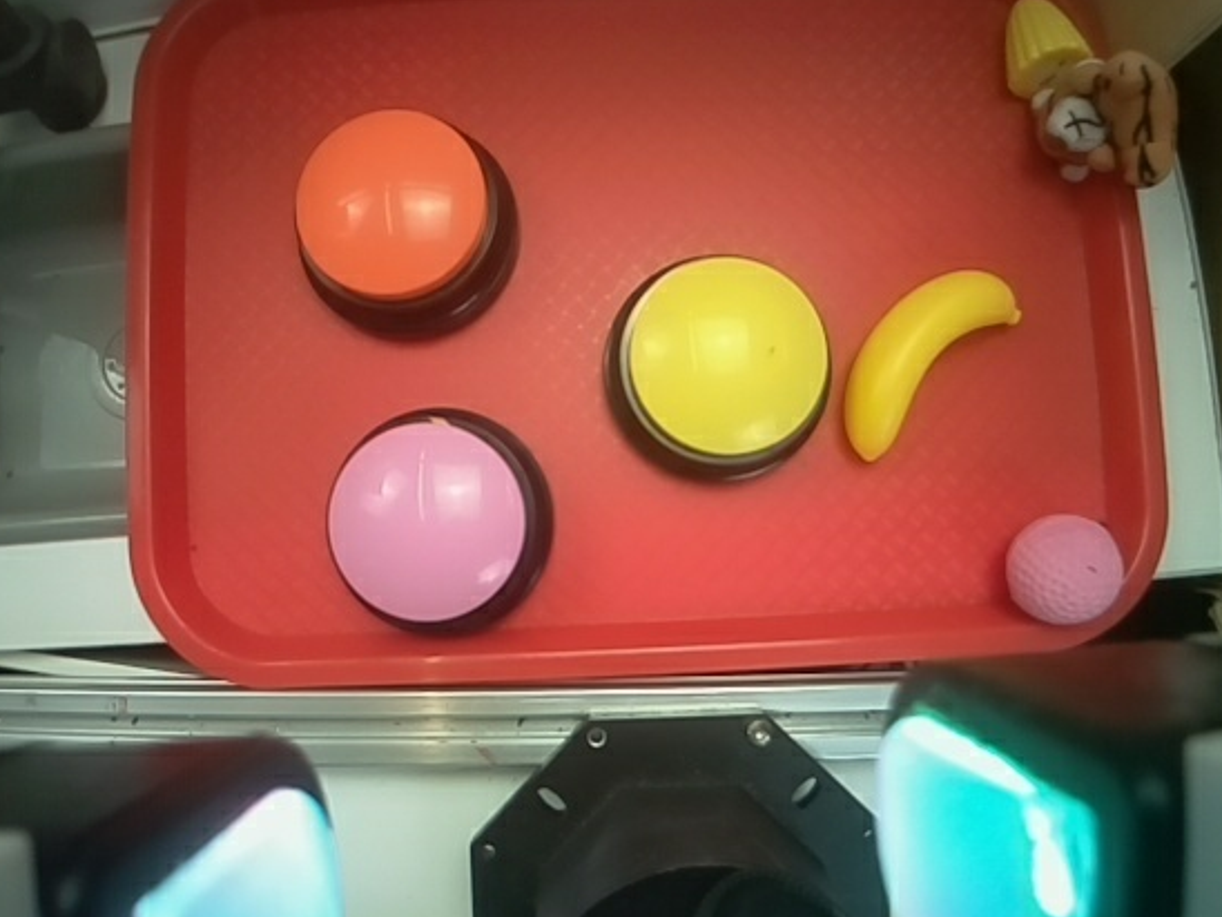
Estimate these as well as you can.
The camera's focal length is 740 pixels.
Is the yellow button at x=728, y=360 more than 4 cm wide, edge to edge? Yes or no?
Yes
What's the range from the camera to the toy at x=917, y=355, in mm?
275 mm
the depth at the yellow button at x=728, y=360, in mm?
260 mm
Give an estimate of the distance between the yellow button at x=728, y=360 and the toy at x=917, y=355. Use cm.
7.6 cm
